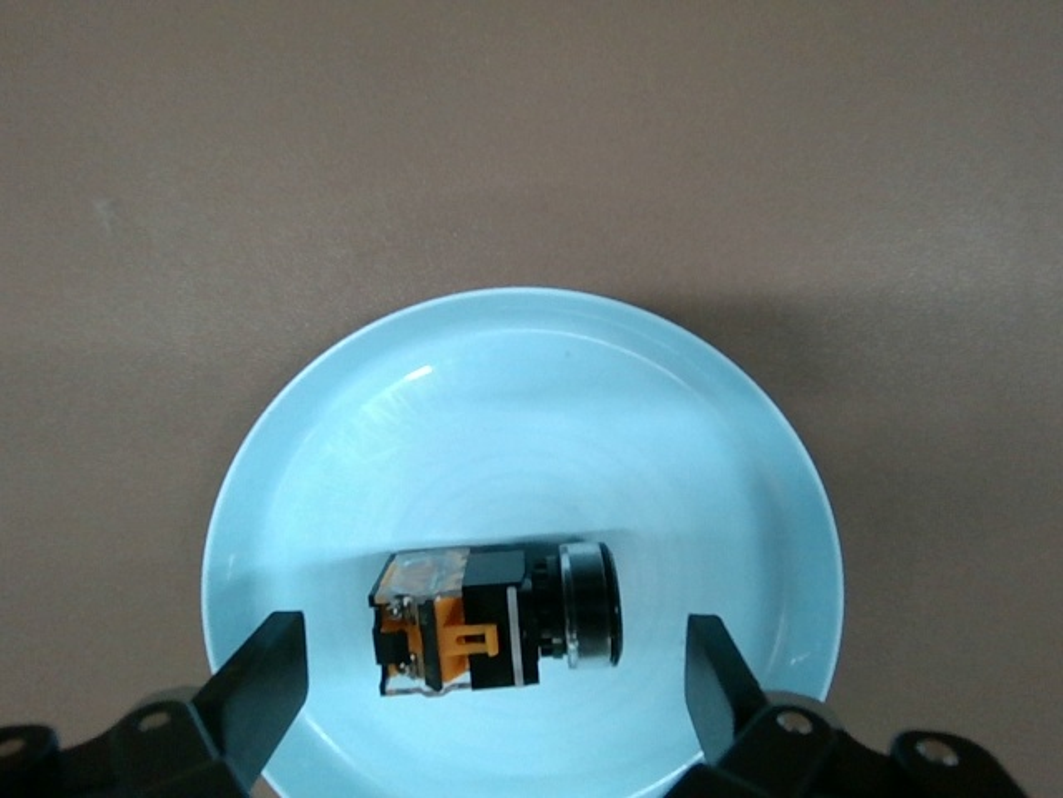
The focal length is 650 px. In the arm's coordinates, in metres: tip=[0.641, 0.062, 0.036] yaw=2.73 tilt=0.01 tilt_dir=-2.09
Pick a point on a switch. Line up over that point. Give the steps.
Switch: pixel (495, 619)
Where the gripper would land: (496, 647)
Offset right in the picture ≈ -0.001 m
Offset up in the picture ≈ 0.007 m
Picture right, in the arm's axes = (cos(yaw), sin(yaw)) = (cos(2.73), sin(2.73)) = (-0.916, 0.400)
Picture up, in the arm's axes = (-sin(yaw), cos(yaw)) = (-0.400, -0.916)
Move = offset right × picture right + offset up × picture up = -0.001 × (-0.916, 0.400) + 0.007 × (-0.400, -0.916) = (-0.002, -0.007) m
Goal = tip + move = (0.641, 0.062) + (-0.002, -0.007) = (0.639, 0.055) m
Distance to move = √((-0.002)² + (-0.007)²) = 0.007 m
Already lined up (within 0.02 m)? 0.007 < 0.02, so yes
